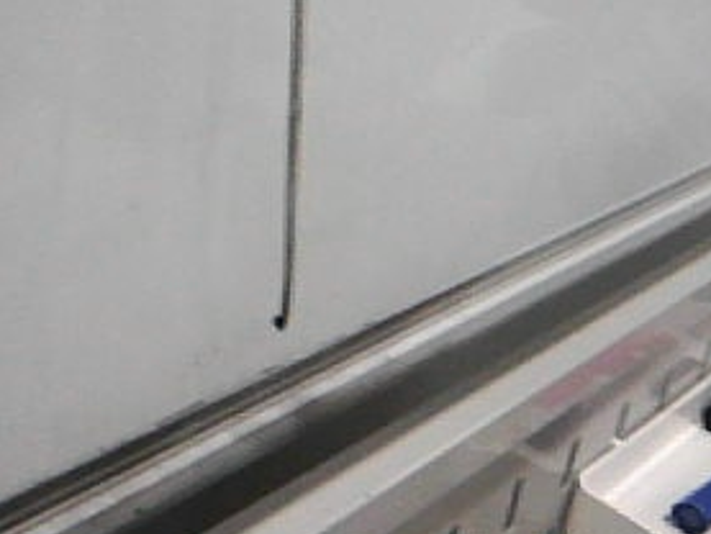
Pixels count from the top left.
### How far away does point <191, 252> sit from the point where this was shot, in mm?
251

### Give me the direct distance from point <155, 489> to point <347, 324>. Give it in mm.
66

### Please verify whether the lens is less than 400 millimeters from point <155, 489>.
yes

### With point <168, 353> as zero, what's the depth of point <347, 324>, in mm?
50

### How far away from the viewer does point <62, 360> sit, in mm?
234

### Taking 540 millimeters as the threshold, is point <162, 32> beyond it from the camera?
no

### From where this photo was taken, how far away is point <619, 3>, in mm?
359

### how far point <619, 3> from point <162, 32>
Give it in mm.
177

